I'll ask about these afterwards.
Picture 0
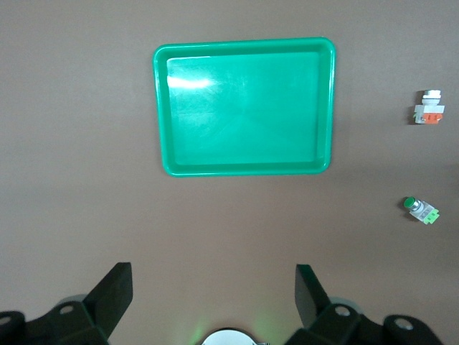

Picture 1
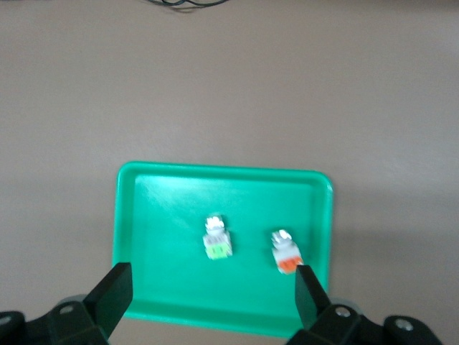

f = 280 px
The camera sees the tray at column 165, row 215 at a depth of 45.8 centimeters.
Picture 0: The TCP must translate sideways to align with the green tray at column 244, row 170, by 3.5 centimeters to the right.
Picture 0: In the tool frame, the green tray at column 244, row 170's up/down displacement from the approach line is 3.7 centimeters up.
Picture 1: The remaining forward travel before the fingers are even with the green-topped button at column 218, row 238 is 25.1 centimeters.
